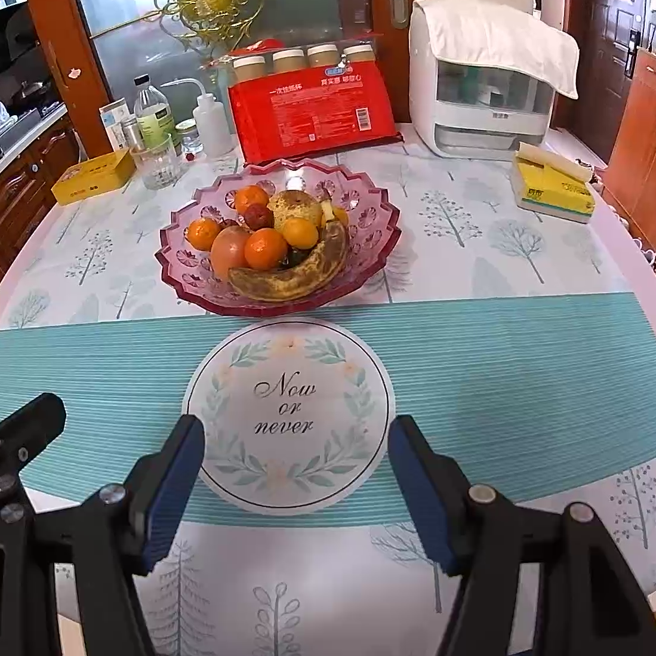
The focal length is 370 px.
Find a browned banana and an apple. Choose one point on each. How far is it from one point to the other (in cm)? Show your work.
Browned banana: at (288, 279), depth ~ 36.7 cm
Apple: at (229, 248), depth ~ 39.1 cm
Difference in the image plane ~ 7.5 cm
Depth difference = 39.1 - 36.7 = 2.4 cm
Straight-line distance = sqrt(difference in the image plane**2 + depth difference**2) = sqrt(7.5**2 + 2.4**2) = 7.9 cm
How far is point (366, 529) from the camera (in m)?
0.262
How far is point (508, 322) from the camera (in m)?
0.360
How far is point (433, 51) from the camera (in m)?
0.393
